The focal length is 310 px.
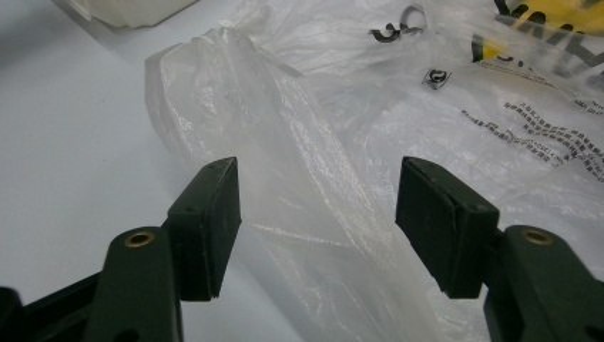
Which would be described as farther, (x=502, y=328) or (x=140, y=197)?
(x=140, y=197)

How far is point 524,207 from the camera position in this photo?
0.162 m

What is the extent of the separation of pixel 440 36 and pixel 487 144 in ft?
0.288

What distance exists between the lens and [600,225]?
150 millimetres

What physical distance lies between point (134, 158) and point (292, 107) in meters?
0.151

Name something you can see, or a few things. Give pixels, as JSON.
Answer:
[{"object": "bag", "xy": [342, 143]}]

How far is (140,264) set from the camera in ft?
0.197

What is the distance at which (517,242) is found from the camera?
64mm

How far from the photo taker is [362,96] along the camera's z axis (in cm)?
22.6

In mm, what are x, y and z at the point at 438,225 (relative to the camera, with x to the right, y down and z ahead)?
(36, 15, 81)

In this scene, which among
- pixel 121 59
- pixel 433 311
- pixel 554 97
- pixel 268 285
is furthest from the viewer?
pixel 121 59

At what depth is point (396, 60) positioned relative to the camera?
236 mm

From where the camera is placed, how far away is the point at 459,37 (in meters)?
0.214

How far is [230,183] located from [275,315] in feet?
0.309

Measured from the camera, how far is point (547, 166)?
174 mm

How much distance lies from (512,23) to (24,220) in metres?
0.352

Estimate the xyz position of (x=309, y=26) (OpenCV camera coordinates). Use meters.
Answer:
(0.008, -0.129, 0.277)

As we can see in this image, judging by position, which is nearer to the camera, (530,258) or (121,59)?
(530,258)
